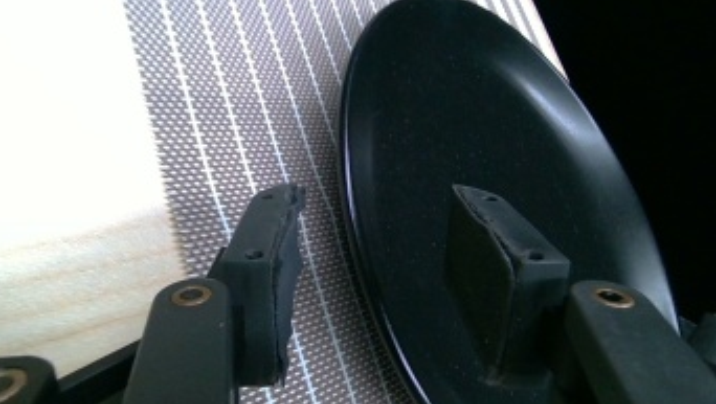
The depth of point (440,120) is 0.19 metres.
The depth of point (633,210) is 0.24 metres.
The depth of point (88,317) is 0.10 metres.
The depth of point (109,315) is 0.10 metres.
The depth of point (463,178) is 0.19 metres.
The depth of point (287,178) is 0.15 metres.
